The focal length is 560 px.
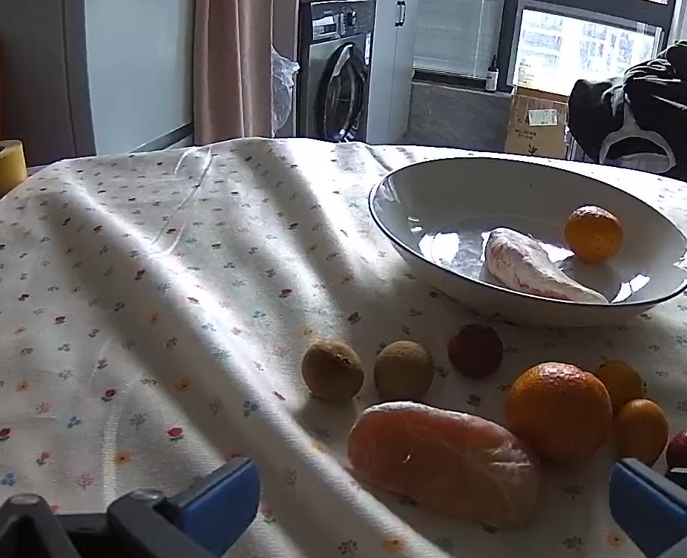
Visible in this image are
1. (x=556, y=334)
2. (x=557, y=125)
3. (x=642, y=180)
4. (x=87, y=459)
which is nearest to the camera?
(x=87, y=459)

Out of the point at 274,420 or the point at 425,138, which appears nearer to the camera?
the point at 274,420

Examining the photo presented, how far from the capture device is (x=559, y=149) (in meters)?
2.32

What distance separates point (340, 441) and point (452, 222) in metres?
0.21

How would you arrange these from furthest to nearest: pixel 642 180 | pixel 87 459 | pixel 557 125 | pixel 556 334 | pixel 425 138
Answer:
1. pixel 425 138
2. pixel 557 125
3. pixel 642 180
4. pixel 556 334
5. pixel 87 459

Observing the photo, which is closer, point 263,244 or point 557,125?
point 263,244

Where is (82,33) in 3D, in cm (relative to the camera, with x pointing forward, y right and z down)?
(83.3, -47.5, -43.6)

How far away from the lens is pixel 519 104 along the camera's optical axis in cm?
234.2

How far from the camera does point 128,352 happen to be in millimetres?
266

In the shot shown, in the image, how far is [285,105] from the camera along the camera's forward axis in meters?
1.58

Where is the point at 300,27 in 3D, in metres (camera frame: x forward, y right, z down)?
(1.572, -0.153, -0.769)

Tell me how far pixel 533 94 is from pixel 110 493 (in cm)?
255.1

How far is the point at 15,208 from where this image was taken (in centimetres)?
40.3

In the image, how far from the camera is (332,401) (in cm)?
23.9

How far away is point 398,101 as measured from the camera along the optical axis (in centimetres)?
262.3

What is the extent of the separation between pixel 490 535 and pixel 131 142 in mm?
1058

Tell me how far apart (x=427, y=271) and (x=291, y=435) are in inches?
4.62

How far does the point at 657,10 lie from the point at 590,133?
1.69 metres

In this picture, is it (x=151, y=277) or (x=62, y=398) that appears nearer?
(x=62, y=398)

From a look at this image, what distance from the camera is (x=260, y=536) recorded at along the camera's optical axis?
0.18 m

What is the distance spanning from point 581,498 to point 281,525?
116mm

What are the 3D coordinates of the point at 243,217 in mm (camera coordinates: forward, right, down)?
(398, -73, -45)

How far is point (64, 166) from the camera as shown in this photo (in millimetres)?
515
